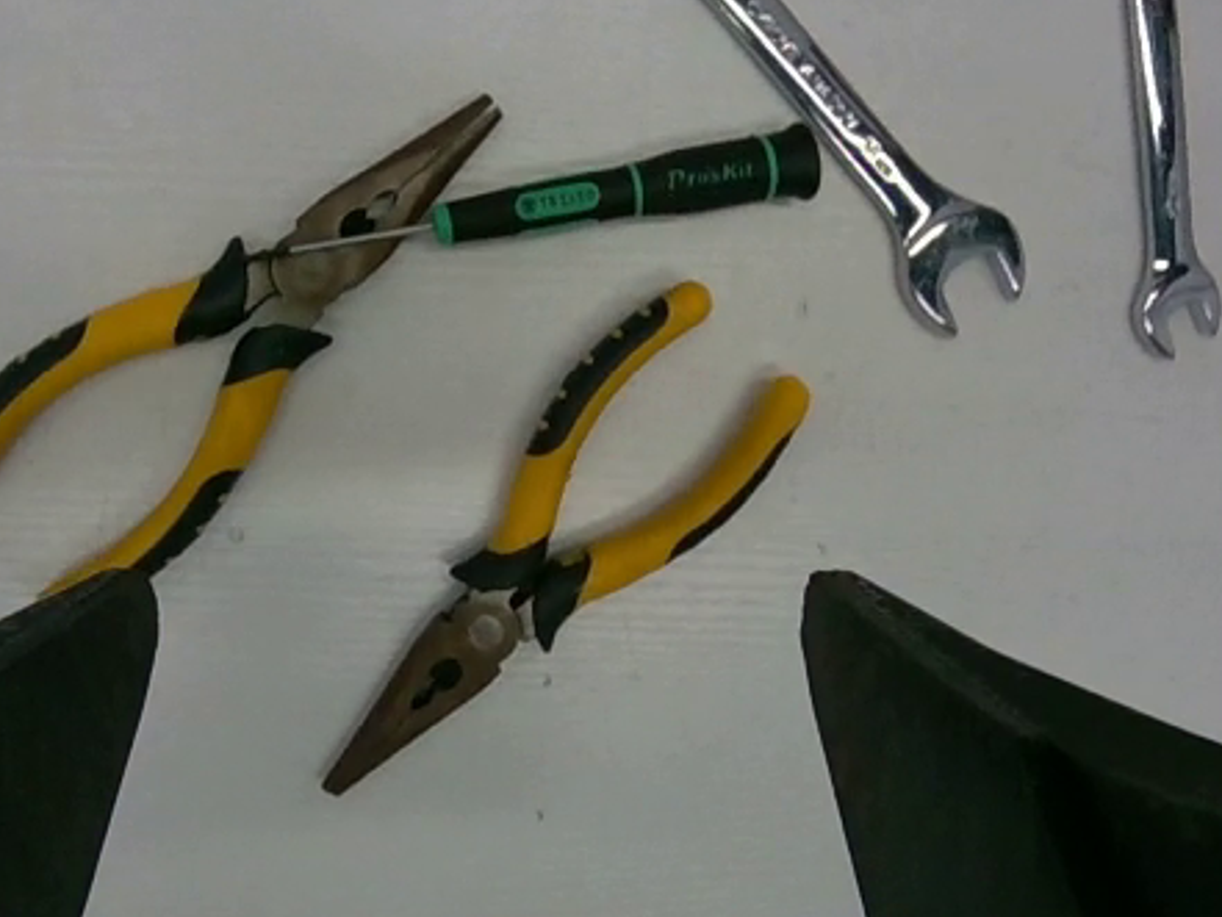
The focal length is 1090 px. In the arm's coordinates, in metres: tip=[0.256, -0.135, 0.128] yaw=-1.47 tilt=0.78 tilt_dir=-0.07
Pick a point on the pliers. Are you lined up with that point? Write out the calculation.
Pliers: pixel (272, 286)
Spot straight below the gripper: (413, 481)
Error right in the image ≈ -0.033 m
Error up in the image ≈ 0.048 m
Image right, in the arm's axes = (cos(yaw), sin(yaw)) = (cos(-1.47), sin(-1.47)) = (0.101, -0.995)
Image up, in the arm's axes = (-sin(yaw), cos(yaw)) = (0.995, 0.101)
Move = error right × image right + error up × image up = -0.033 × (0.101, -0.995) + 0.048 × (0.995, 0.101) = (0.044, 0.038) m
New position = tip + move = (0.256, -0.135) + (0.044, 0.038) = (0.300, -0.097) m
Distance to move = √(0.044² + 0.038²) = 0.058 m
Lined up (within 0.02 m)? 0.058 ≥ 0.02, so no
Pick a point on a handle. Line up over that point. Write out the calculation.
Handle: pixel (594, 572)
Spot straight below the gripper: (413, 481)
Error right in the image ≈ 0.045 m
Error up in the image ≈ -0.024 m
Image right, in the arm's axes = (cos(yaw), sin(yaw)) = (cos(-1.47), sin(-1.47)) = (0.101, -0.995)
Image up, in the arm's axes = (-sin(yaw), cos(yaw)) = (0.995, 0.101)
Move = error right × image right + error up × image up = 0.045 × (0.101, -0.995) + (-0.024) × (0.995, 0.101) = (-0.019, -0.047) m
New position = tip + move = (0.256, -0.135) + (-0.019, -0.047) = (0.237, -0.182) m
Distance to move = √((-0.019)² + (-0.047)²) = 0.051 m
Lined up already (within 0.02 m)? 0.051 ≥ 0.02, so no
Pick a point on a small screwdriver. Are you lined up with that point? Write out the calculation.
Small screwdriver: pixel (741, 170)
Spot straight below the gripper: (413, 481)
Error right in the image ≈ 0.080 m
Error up in the image ≈ 0.076 m
Image right, in the arm's axes = (cos(yaw), sin(yaw)) = (cos(-1.47), sin(-1.47)) = (0.101, -0.995)
Image up, in the arm's axes = (-sin(yaw), cos(yaw)) = (0.995, 0.101)
Move = error right × image right + error up × image up = 0.080 × (0.101, -0.995) + 0.076 × (0.995, 0.101) = (0.084, -0.072) m
New position = tip + move = (0.256, -0.135) + (0.084, -0.072) = (0.340, -0.207) m
Distance to move = √(0.084² + (-0.072)²) = 0.111 m
Lined up (within 0.02 m)? 0.111 ≥ 0.02, so no
